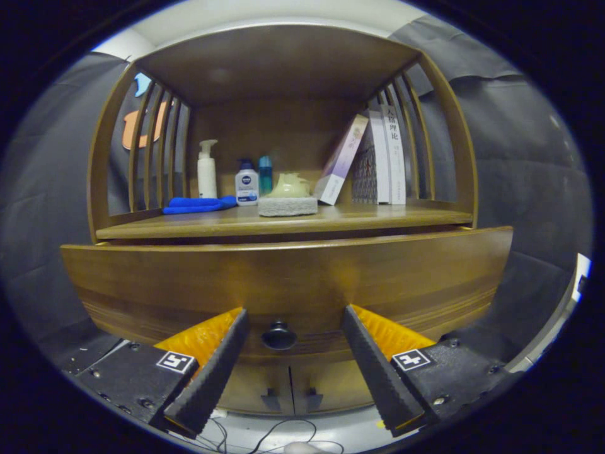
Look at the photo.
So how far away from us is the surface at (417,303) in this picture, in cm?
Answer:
Maybe 15.5 centimeters.
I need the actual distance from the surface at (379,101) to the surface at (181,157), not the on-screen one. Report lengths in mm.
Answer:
That's roughly 579 millimeters.
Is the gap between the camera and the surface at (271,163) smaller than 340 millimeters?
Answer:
no
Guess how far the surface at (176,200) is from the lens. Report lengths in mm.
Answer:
381 millimeters.
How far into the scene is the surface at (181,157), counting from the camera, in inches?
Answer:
Around 18.5 inches.
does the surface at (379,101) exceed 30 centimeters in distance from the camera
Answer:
yes
